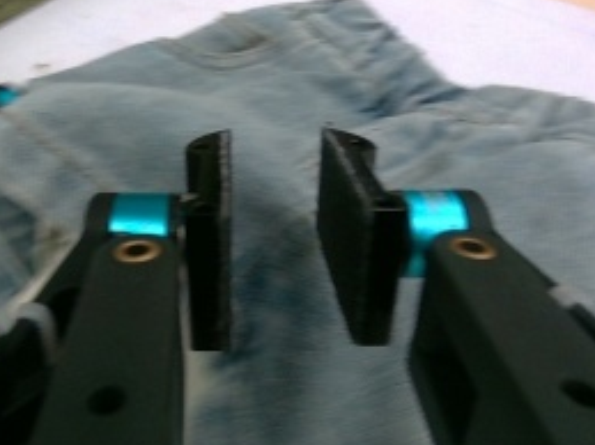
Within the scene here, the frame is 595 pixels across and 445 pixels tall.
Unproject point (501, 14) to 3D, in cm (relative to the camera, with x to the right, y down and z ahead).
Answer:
(12.4, -12.8, 31.7)

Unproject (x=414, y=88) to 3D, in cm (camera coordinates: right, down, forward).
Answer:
(5.8, -6.8, 25.6)

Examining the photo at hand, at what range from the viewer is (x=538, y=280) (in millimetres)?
73

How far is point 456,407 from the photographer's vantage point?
0.074m

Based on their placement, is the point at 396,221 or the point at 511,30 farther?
the point at 511,30

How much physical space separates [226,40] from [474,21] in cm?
15.6

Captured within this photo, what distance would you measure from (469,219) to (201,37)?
0.216 m

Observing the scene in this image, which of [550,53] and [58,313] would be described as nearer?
[58,313]

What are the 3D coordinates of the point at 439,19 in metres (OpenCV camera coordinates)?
(0.087, -0.126, 0.316)

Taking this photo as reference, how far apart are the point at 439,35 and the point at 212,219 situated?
26.8 centimetres

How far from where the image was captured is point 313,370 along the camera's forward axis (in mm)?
139

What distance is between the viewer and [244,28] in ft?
0.872

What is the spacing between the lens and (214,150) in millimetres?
101

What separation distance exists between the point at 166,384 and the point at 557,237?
0.170 m

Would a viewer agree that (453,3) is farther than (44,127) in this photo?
Yes

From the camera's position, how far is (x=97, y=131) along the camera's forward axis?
17.4 centimetres

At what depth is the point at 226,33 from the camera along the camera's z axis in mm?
264

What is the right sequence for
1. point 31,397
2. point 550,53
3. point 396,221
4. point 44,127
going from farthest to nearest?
point 550,53 > point 44,127 > point 396,221 > point 31,397

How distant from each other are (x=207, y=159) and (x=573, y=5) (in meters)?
0.313

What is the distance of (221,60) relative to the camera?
254 mm

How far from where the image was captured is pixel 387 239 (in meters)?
0.088

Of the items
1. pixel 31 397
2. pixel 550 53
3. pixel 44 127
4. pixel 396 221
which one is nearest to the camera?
pixel 31 397

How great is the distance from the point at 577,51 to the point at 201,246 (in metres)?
0.290
